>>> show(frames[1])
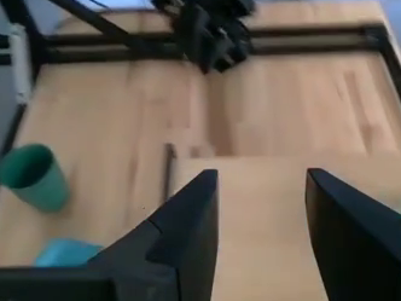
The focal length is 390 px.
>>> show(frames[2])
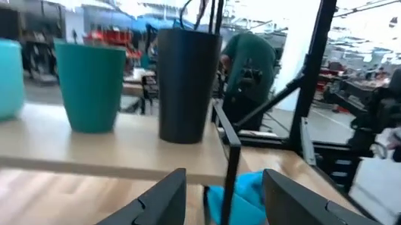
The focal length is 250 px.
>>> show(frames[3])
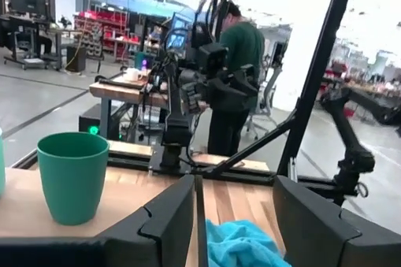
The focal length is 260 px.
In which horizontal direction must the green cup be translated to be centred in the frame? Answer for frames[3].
right
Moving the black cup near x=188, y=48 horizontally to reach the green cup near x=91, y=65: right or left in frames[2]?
left
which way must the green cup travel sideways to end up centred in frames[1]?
right
